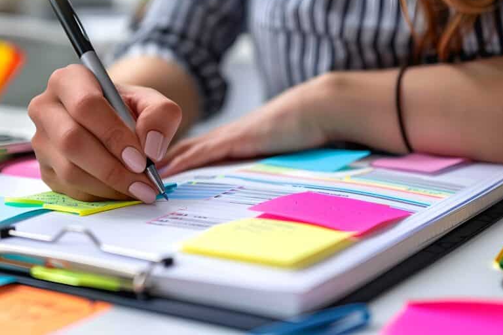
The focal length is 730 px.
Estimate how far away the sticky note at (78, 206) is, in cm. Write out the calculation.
Endpoints: (4, 200), (140, 203)
Real span ≈ 8.8 cm
Span in the image = √((140 - 4)² + (203 - 200)²) = 136 px
Distance from the camera = focal length · real span / span in the image = 730 · 8.8 / 136 = 47.2 cm
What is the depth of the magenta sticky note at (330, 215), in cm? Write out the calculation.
Endpoints: (251, 208), (409, 214)
Real span ≈ 9.2 cm
Span in the image = √((409 - 251)² + (214 - 208)²) = 158 px
Distance from the camera = focal length · real span / span in the image = 730 · 9.2 / 158 = 42.5 cm
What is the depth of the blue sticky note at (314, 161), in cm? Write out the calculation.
Endpoints: (261, 160), (359, 160)
Real span ≈ 8.3 cm
Span in the image = 359 - 261 = 98 px
Distance from the camera = focal length · real span / span in the image = 730 · 8.3 / 98 = 61.8 cm
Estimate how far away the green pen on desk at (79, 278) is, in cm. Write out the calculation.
Endpoints: (29, 271), (130, 286)
Real span ≈ 5.0 cm
Span in the image = √((130 - 29)² + (286 - 271)²) = 102 px
Distance from the camera = focal length · real span / span in the image = 730 · 5.0 / 102 = 35.8 cm
